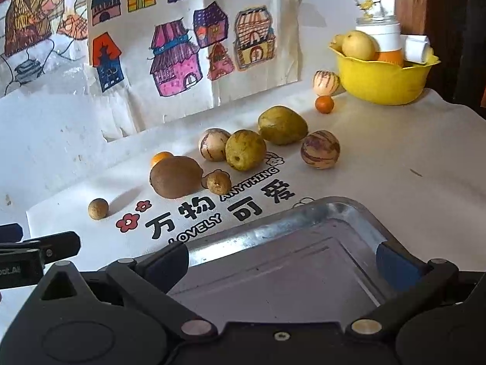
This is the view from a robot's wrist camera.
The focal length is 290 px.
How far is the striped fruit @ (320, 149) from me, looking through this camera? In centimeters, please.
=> 35.1 cm
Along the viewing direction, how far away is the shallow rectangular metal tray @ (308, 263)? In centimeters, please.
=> 26.9 cm
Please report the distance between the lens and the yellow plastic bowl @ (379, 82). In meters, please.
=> 0.459 m
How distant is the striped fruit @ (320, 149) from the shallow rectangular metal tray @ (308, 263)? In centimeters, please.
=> 14.3 cm
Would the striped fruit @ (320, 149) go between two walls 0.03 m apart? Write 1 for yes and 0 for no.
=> 0
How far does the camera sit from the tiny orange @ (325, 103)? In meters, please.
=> 0.488 m
